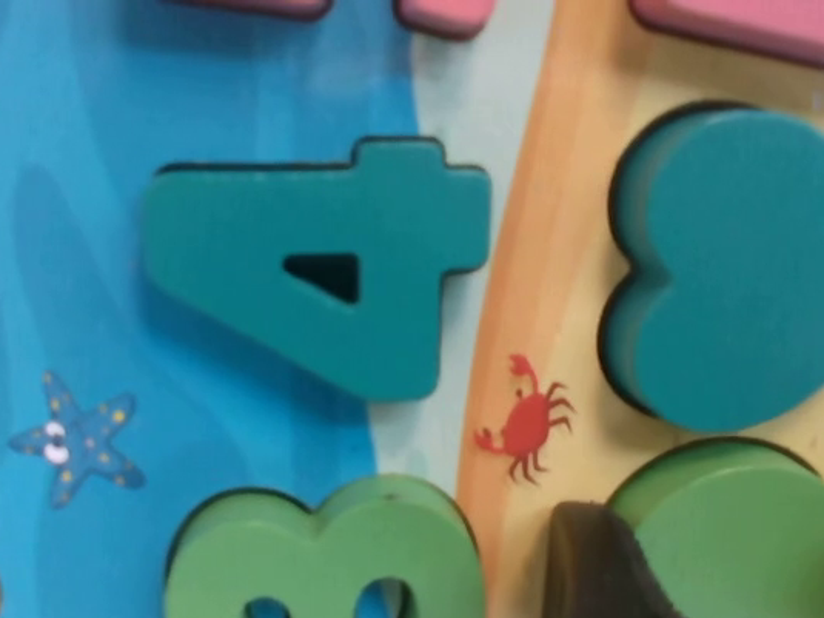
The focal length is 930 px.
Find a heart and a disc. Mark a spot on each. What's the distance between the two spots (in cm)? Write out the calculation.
Heart: at (753, 264), depth ~ 10.3 cm
Disc: at (747, 563), depth ~ 11.3 cm
Offset across the image ~ 3.5 cm
Depth offset = 11.3 - 10.3 = 1.0 cm
Straight-line distance = sqrt(offset across the image**2 + depth offset**2) = sqrt(3.5**2 + 1.0**2) = 3.6 cm
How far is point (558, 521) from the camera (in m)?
0.113
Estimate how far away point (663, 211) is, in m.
0.100
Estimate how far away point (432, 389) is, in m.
0.104
